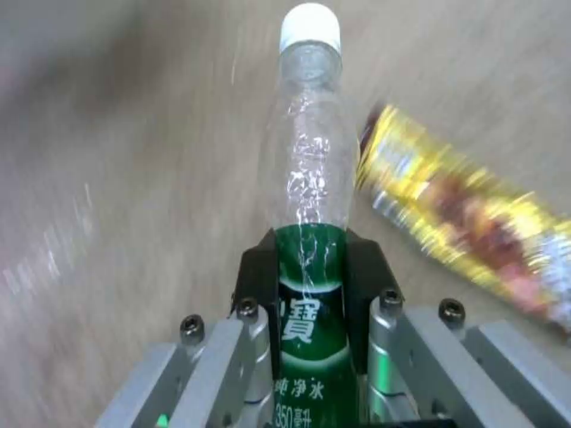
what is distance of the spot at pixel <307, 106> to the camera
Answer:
137 millimeters
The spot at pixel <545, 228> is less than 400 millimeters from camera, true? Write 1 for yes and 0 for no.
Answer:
1
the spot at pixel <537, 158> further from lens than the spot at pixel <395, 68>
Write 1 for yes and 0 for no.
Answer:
0
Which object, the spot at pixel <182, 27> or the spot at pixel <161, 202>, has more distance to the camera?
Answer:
the spot at pixel <182, 27>
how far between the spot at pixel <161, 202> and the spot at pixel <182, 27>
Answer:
183 millimeters
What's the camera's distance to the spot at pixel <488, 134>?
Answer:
272 millimeters
